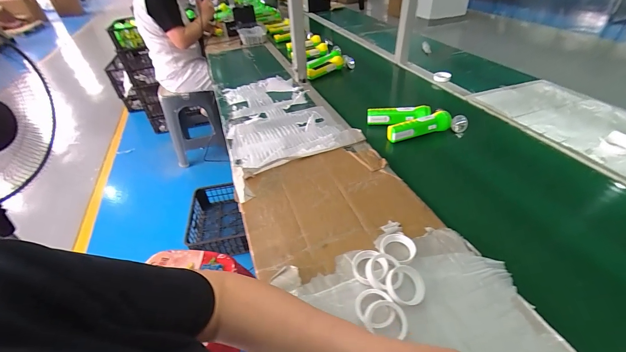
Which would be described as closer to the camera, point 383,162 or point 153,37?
point 383,162

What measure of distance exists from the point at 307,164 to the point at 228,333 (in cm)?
40.4

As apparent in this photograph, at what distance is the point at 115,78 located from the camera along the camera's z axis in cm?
144.9

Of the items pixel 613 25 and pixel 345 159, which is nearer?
pixel 345 159

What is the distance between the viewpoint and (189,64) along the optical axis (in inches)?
46.74

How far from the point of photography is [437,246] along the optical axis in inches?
18.55

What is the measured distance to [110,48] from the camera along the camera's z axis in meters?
2.004

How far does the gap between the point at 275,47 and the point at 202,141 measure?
0.781 meters

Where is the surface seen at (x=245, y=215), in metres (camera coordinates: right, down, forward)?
(-0.128, 0.075, 0.538)

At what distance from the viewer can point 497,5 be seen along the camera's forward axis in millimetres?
2189

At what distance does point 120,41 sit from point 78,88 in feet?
4.527

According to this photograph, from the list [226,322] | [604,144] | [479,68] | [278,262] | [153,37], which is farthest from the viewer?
[153,37]

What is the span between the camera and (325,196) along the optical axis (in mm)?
581

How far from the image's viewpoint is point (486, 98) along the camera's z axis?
78.9cm

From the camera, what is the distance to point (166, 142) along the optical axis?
5.599 feet

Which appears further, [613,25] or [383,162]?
[613,25]

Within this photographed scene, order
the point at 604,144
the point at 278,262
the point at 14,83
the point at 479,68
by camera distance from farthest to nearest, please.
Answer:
the point at 14,83, the point at 479,68, the point at 604,144, the point at 278,262

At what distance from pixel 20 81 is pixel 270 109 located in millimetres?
1766

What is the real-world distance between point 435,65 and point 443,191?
0.596 meters

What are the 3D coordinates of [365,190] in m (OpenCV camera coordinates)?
(0.108, 0.030, 0.583)

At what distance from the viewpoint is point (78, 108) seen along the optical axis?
2061 millimetres

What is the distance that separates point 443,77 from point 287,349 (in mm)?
869

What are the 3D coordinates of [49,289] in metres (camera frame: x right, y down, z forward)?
(-0.156, 0.068, 0.168)
